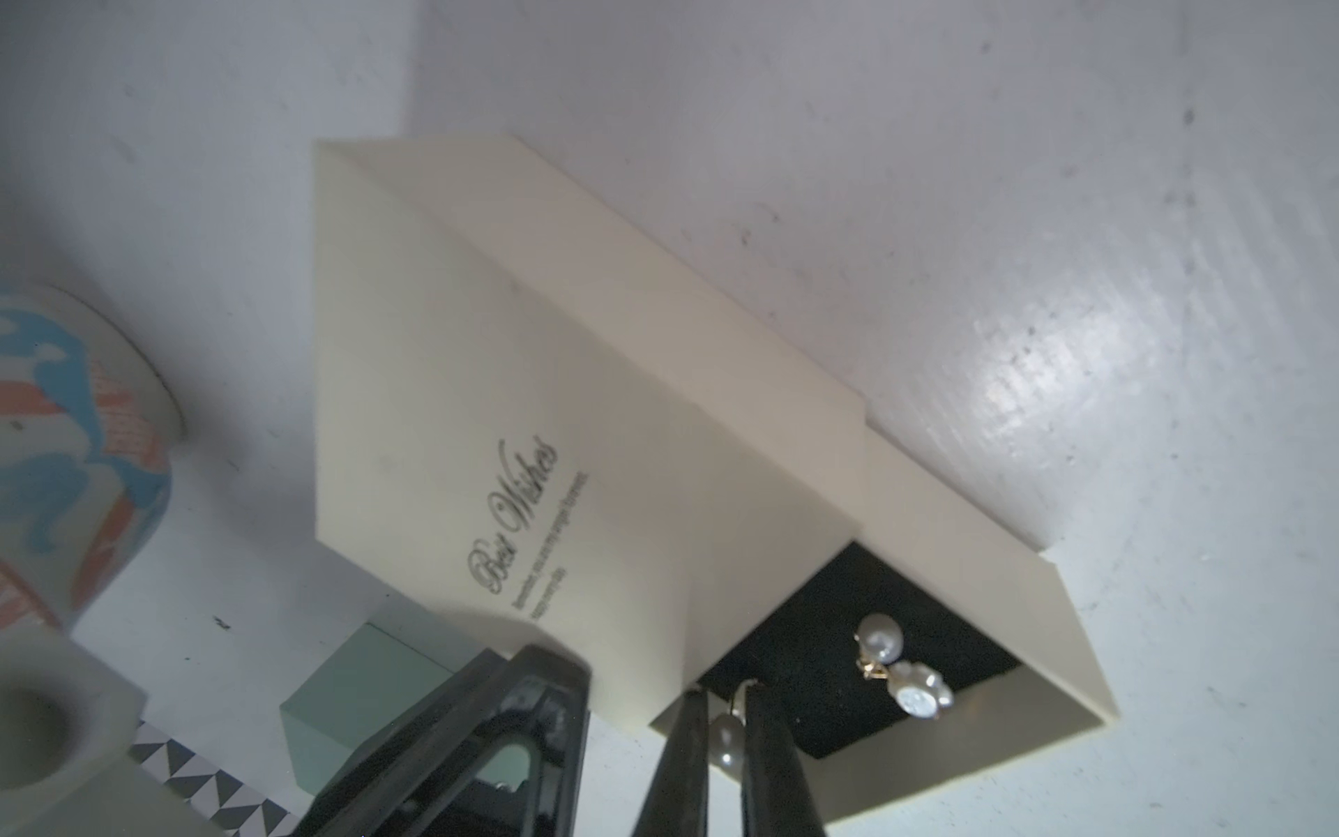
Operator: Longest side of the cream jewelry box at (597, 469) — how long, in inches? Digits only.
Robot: 5.3
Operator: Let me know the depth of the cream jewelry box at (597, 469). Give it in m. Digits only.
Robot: 0.069
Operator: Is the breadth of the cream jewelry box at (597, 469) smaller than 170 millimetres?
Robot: Yes
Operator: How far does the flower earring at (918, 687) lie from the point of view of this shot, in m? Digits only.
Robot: 0.092
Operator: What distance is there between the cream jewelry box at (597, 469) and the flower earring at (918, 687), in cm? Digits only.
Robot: 7.6
